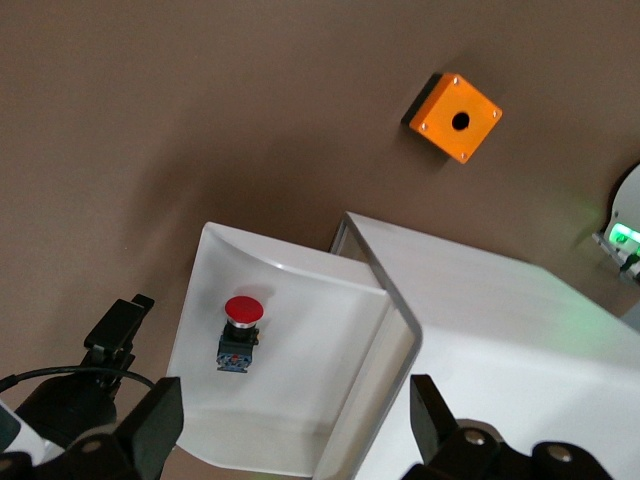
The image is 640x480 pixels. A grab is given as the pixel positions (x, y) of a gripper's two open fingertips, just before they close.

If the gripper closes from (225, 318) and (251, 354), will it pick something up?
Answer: No

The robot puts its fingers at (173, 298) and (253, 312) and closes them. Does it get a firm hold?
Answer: No

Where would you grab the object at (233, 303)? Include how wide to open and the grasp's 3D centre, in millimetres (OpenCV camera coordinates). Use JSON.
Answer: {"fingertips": [[210, 333], [266, 340]], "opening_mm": 61, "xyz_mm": [-91, 104, 420]}

